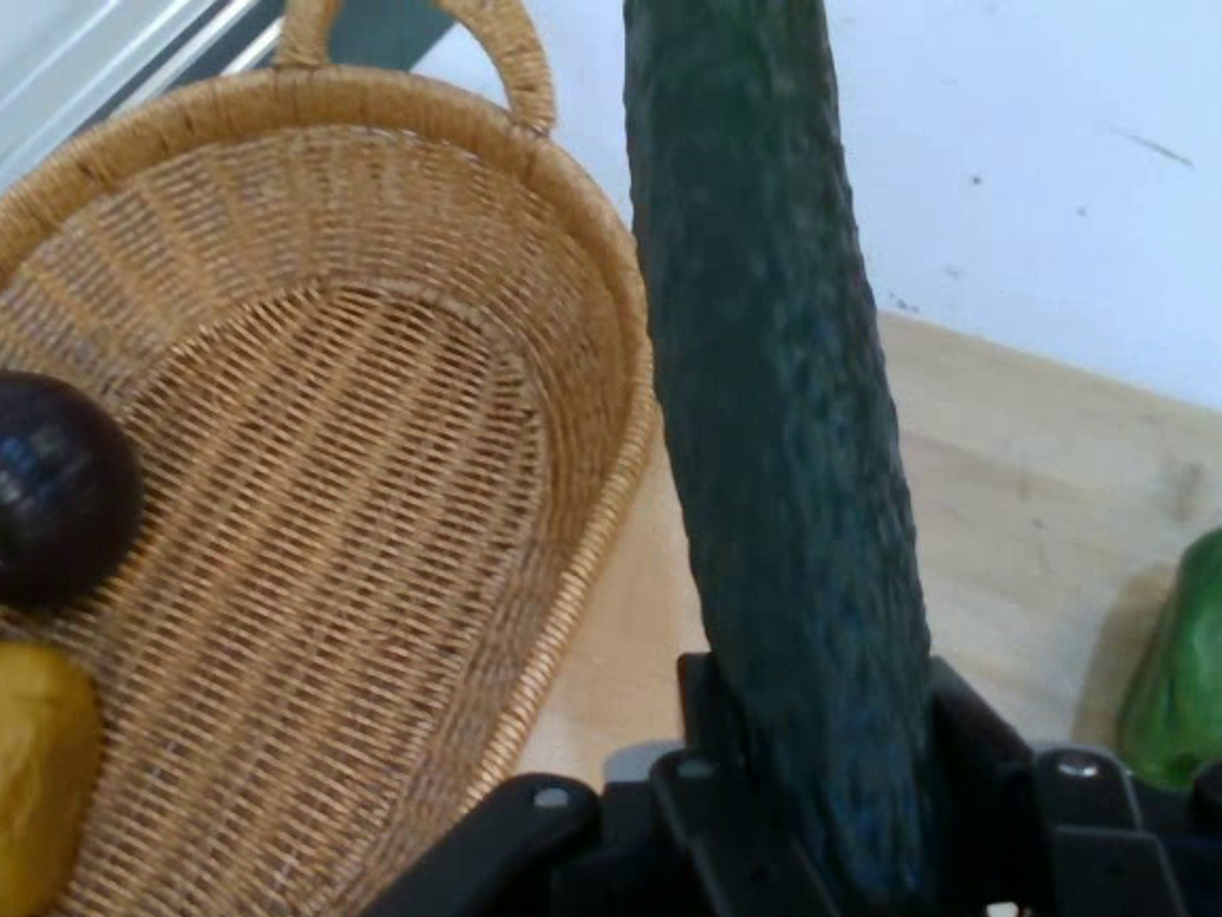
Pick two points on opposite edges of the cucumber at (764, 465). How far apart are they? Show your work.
Actual size ≈ 2.8 cm
Edges: (677, 481), (896, 442)
Apparent size = √((896 − 677)² + (481 − 442)²) = 222 px
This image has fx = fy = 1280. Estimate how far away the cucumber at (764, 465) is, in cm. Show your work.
Distance from the camera = focal length × actual size / apparent size = 1280 × 2.8 / 222 = 16.1 cm
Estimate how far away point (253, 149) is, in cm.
48.3
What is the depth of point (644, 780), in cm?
14.6
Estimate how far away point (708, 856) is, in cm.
11.5
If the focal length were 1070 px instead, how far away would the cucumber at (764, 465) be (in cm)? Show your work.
Distance from the camera = focal length × actual size / apparent size = 1070 × 2.8 / 222 = 13.5 cm
